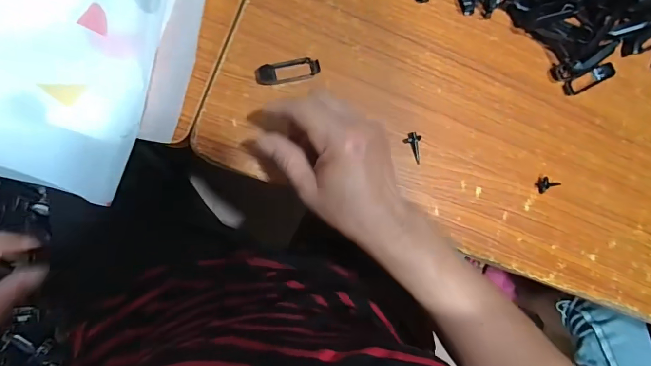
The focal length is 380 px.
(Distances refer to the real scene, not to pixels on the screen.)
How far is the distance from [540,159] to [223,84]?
324mm

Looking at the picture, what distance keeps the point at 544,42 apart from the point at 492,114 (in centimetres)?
9.8

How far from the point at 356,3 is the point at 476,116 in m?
0.17

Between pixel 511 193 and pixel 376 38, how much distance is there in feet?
0.68

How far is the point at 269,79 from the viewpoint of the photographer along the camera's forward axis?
348 millimetres

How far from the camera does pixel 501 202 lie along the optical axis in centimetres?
38.5

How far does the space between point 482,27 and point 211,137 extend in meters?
0.29

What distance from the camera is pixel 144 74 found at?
0.32 metres

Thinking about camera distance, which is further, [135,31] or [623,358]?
[623,358]

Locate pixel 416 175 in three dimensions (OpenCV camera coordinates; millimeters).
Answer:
(89, -7, 370)

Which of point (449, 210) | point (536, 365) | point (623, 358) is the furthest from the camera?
point (623, 358)

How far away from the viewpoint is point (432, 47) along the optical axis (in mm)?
380

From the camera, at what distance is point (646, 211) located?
1.349 ft

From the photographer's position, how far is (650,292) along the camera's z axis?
0.40 meters

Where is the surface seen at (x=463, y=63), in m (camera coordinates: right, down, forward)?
(0.141, -0.122, 0.388)

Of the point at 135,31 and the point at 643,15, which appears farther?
the point at 643,15

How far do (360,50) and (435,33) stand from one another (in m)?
0.08

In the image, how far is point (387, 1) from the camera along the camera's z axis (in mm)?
374

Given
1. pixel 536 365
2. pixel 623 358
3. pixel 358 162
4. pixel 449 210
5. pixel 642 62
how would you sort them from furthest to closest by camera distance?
pixel 623 358
pixel 642 62
pixel 449 210
pixel 536 365
pixel 358 162

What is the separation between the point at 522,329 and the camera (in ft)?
1.02

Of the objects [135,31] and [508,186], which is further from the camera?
[508,186]

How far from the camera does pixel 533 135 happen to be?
392 millimetres

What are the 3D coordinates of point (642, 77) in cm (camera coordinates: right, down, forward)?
(34.9, -11.6, 41.7)
